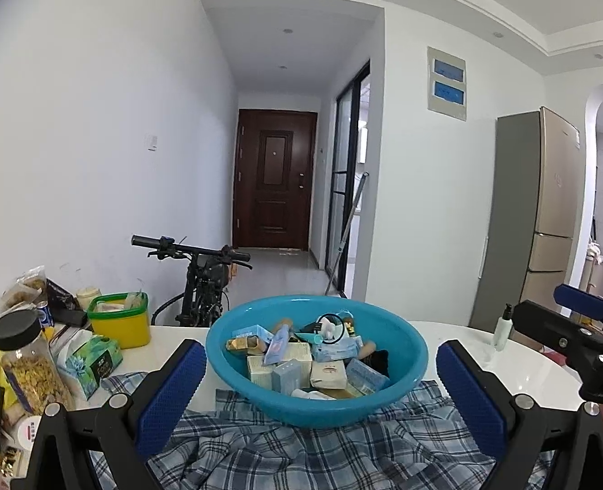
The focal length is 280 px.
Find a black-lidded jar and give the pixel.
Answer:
(28, 360)

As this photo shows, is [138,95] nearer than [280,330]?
No

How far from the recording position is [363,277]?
1.83 meters

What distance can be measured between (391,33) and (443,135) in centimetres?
79.6

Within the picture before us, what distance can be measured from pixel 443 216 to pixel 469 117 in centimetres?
76.9

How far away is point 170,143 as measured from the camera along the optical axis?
1.47 m

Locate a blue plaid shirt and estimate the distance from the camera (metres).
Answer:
(304, 471), 0.249 metres

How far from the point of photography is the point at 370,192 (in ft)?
5.76

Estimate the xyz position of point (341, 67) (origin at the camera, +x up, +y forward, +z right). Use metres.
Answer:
(2.041, 2.693, 0.413)

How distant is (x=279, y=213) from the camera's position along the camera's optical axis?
4345 millimetres

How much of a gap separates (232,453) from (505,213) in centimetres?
207.2

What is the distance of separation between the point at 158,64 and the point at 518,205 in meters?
2.31

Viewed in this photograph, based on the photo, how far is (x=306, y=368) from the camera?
412 millimetres

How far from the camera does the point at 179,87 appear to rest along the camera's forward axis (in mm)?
1418

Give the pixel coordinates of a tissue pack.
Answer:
(95, 359)

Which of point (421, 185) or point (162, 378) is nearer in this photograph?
point (162, 378)

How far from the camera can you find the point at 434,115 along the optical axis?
1.55 metres

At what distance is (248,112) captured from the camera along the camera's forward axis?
3920mm

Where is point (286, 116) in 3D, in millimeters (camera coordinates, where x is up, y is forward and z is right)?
(1996, 3990, -262)

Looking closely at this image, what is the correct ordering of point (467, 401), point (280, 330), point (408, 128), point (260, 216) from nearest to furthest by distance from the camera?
point (467, 401) < point (280, 330) < point (408, 128) < point (260, 216)
